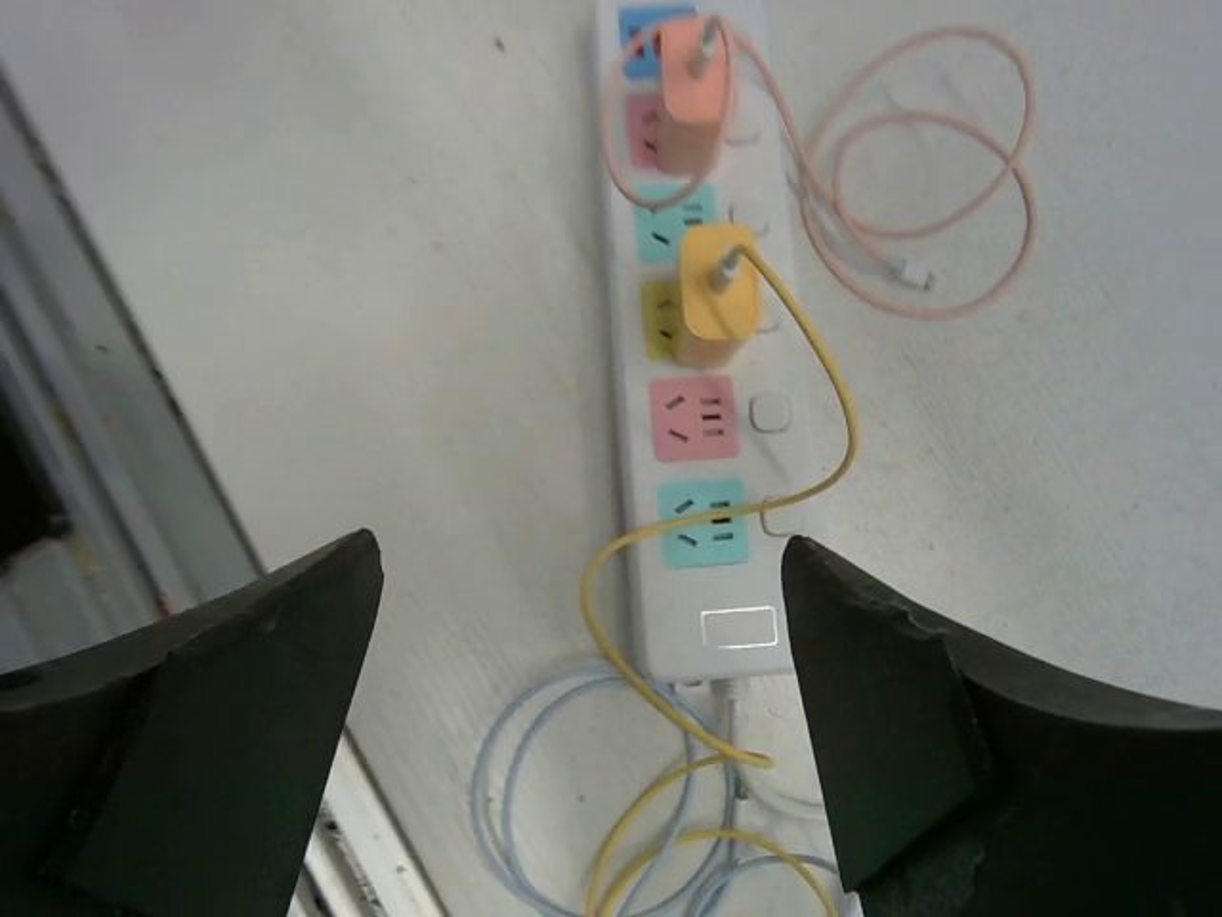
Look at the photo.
Query: how wide the boxy yellow plug @ [720, 285] is (centimeters)? Roughly is fine.
Result: Something like 3 centimeters.
Query: what is distance of the long white power strip @ [736, 627] to the camera
In centimeters, please. Roughly is fine.
Result: Estimated at 29 centimeters.
Query: In this picture, how far from the camera is the boxy yellow plug @ [720, 285] (centimeters)? Roughly is fine.
Result: The camera is 26 centimeters from the boxy yellow plug @ [720, 285].
Query: The boxy yellow plug @ [720, 285] length (centimeters)? Roughly is fine.
Result: About 5 centimeters, I think.
Query: Find the real distance, not the image one, between the long white power strip @ [736, 627] and the boxy yellow plug @ [720, 285]. In centimeters, please. Roughly is fine.
Result: I get 13 centimeters.
